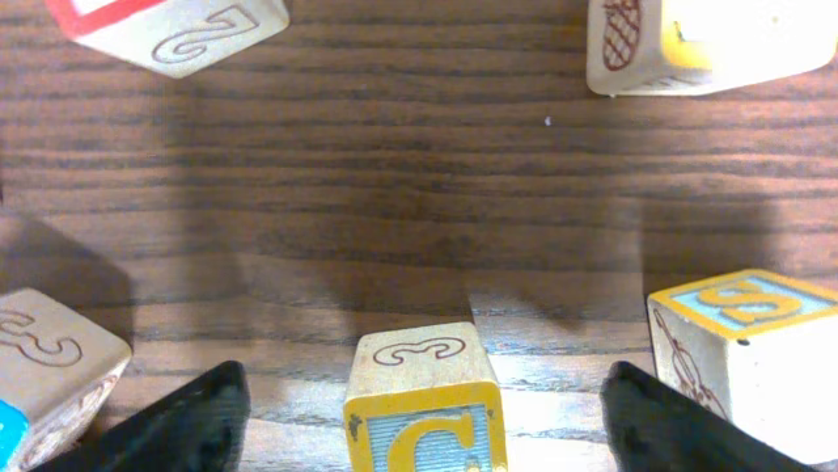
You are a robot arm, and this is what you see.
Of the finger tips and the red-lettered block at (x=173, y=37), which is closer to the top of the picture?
the red-lettered block at (x=173, y=37)
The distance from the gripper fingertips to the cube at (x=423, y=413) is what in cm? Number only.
1.7
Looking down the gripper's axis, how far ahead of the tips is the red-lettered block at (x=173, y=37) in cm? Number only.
1.4
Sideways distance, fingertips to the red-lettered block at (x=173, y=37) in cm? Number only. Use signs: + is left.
4.5
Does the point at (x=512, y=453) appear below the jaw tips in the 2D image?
yes
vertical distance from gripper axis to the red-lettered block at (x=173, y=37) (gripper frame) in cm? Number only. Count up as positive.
7.1
